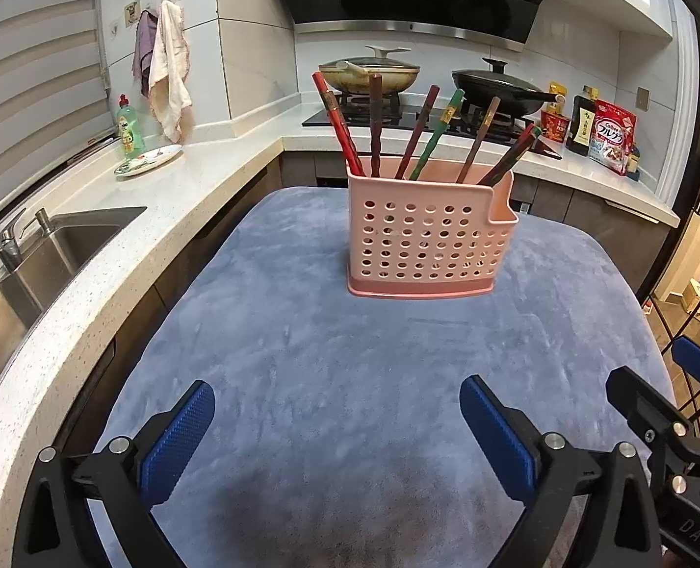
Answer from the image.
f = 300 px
| estimated depth of the point at (389, 391) | 25.9 cm |
| lens-to-point at (525, 194) distance | 68.1 cm |
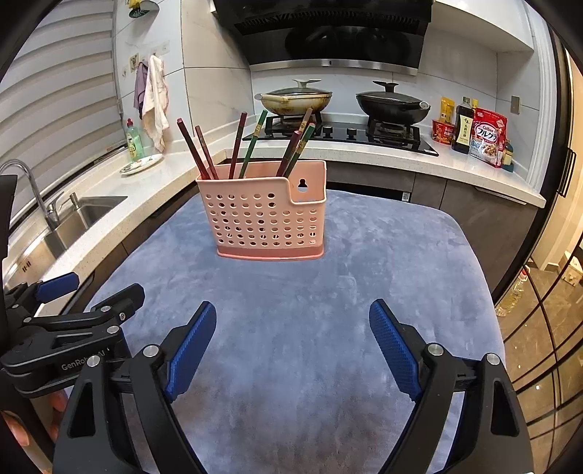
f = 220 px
| estimated depth of the point at (164, 73) | 59.0 cm |
| lens-to-point at (154, 326) distance | 26.9 cm |
